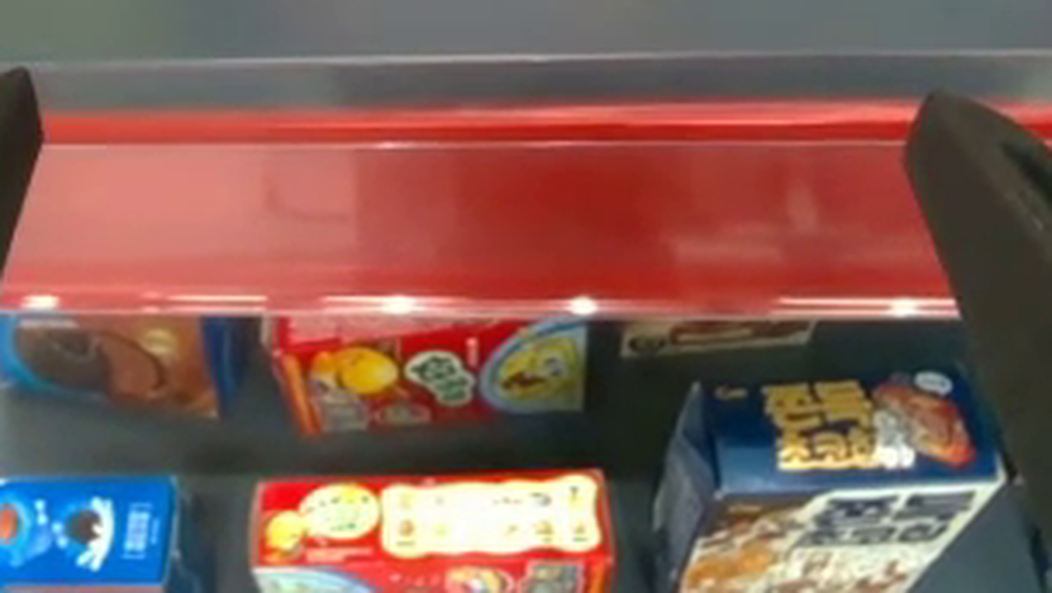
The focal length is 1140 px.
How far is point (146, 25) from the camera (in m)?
0.21
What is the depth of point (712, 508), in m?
0.42
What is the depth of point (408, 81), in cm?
20.4
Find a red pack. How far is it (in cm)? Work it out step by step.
Position in the image: (446, 553)
Edges: (253, 559), (611, 549)
Span in pixels = √((611 − 253)² + (559 − 549)²) = 358 px
Actual span ≈ 14.9 cm
Depth = focal length × actual span ÷ span in pixels = 1140 × 14.9 ÷ 358 = 47.4 cm
